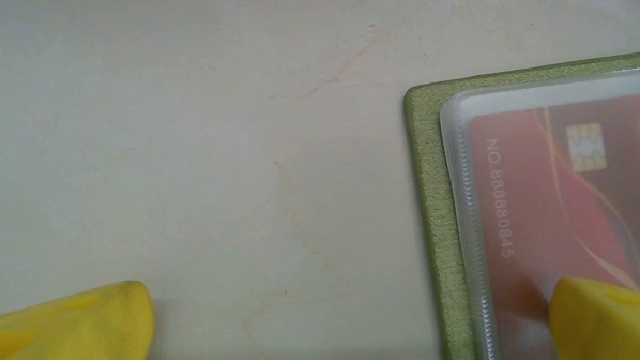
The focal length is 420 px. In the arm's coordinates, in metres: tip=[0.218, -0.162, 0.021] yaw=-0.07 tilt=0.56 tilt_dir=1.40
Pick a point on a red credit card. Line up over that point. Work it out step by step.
Red credit card: at (581, 180)
Where the gripper would land: (346, 289)
Error right in the image ≈ 0.054 m
Error up in the image ≈ 0.027 m
Image right, in the arm's axes = (cos(yaw), sin(yaw)) = (cos(-0.07), sin(-0.07)) = (0.998, -0.070)
Image up, in the arm's axes = (-sin(yaw), cos(yaw)) = (0.070, 0.998)
Move = error right × image right + error up × image up = 0.054 × (0.998, -0.070) + 0.027 × (0.070, 0.998) = (0.056, 0.023) m
Target = tip + move = (0.218, -0.162) + (0.056, 0.023) = (0.274, -0.139) m
Distance to move = √(0.056² + 0.023²) = 0.061 m
Lined up to begin with (within 0.02 m)? 0.061 ≥ 0.02, so no
